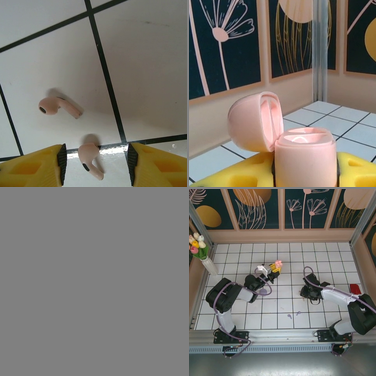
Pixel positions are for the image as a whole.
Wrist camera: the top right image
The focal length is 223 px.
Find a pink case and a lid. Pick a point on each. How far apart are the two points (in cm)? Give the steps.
Pink case: pixel (305, 163), depth ~ 6.8 cm
Lid: pixel (253, 121), depth ~ 7.6 cm
Difference in the image plane ~ 2.1 cm
Depth difference = 7.6 - 6.8 = 0.8 cm
Total distance = sqrt(difference in the image plane**2 + depth difference**2) = sqrt(2.1**2 + 0.8**2) = 2.2 cm
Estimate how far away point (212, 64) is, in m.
0.508
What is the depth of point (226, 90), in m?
0.545
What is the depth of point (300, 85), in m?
0.783
